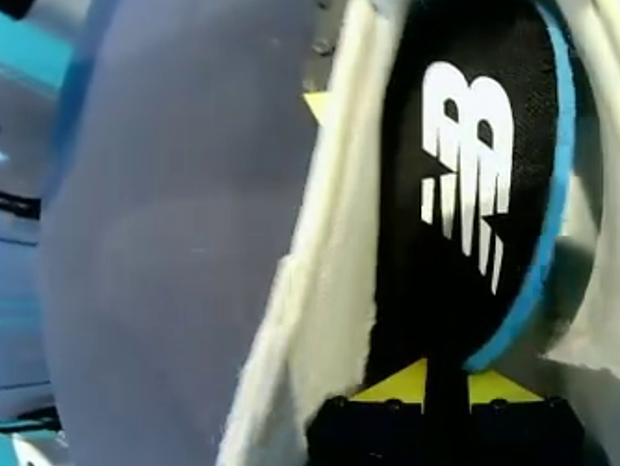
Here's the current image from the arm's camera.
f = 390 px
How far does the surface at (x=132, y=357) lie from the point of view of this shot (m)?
0.229 m.

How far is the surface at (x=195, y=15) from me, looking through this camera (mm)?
241 mm.

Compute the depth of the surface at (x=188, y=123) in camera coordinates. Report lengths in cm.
22.3 cm.

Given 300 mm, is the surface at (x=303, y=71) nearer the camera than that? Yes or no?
Yes.

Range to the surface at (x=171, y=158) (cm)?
22.6 cm.

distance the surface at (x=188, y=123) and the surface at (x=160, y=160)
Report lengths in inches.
1.1 in.

